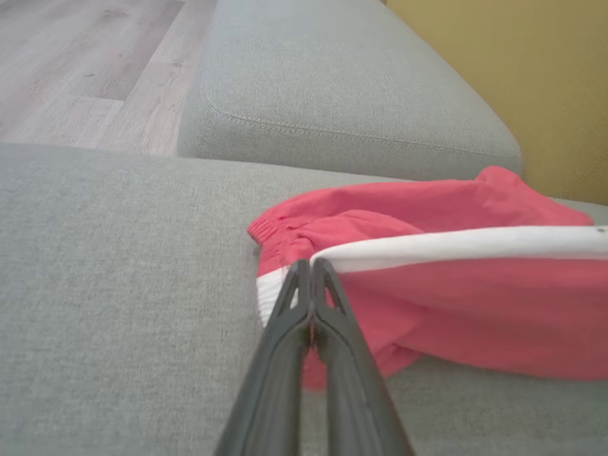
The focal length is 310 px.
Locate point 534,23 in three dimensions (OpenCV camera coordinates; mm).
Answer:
(432, -386, 564)

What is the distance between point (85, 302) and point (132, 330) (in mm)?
31

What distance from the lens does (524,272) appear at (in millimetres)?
114

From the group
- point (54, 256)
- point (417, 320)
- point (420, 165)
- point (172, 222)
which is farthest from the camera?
point (420, 165)

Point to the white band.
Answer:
(474,244)

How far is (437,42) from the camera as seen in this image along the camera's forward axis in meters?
0.85

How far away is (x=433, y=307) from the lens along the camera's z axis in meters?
0.12

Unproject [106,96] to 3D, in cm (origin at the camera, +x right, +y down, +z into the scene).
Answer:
(-61.9, -41.2, 97.8)

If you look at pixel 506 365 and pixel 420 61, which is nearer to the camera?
pixel 506 365

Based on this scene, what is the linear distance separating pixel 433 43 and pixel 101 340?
1.03 m

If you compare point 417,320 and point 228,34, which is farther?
point 228,34

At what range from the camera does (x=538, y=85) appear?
0.54m

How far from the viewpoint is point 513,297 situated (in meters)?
0.12

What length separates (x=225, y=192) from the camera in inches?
9.50

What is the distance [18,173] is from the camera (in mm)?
224

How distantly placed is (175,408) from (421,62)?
72.5 centimetres

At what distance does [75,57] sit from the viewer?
1105 millimetres

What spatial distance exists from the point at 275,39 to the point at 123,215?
1.505 feet
